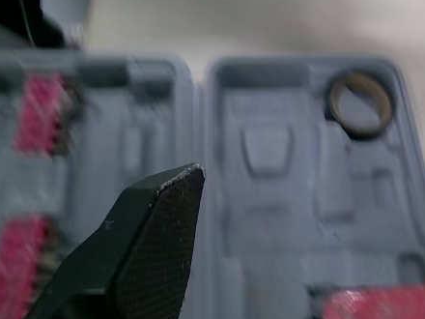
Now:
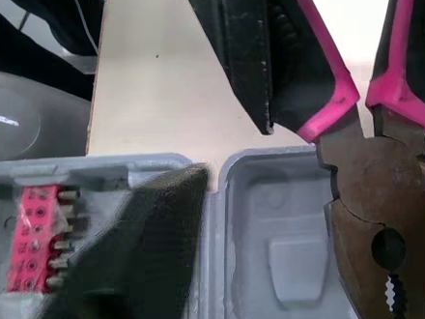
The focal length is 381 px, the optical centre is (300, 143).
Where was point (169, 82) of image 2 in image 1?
[159, 14]
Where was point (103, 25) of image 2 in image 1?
out of view
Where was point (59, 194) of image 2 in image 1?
[61, 82]
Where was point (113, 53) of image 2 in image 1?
out of view
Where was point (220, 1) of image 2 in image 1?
moved
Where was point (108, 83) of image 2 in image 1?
[105, 10]
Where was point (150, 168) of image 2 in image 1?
[148, 63]
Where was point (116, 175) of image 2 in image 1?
[115, 71]
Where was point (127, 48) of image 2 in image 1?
out of view
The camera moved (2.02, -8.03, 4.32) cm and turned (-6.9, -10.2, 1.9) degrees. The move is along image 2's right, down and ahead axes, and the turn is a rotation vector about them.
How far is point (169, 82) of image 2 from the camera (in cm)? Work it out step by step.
Same point in image 1: (159, 14)
Lens distortion: small
Without the rotation = (159, 14) rotated by (6.9, 10.2, -1.9) degrees = (222, -28)
Disparity in y = -28 - 82 = -110 px
Pixels from centre = -28 - 143 = -171 px
Depth = (focal length · move down - pixels from centre · move ahead) / disparity = (381 · (-8.03) - (-171) · 4.32) / (-110) = (-3059.43 - (-738.72)) / (-110) = -2320.71 / (-110) = 21.1 cm
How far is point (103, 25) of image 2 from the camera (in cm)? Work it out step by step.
Same point in image 1: out of view, so can't triangulate
Depth ≈ 22.3 cm
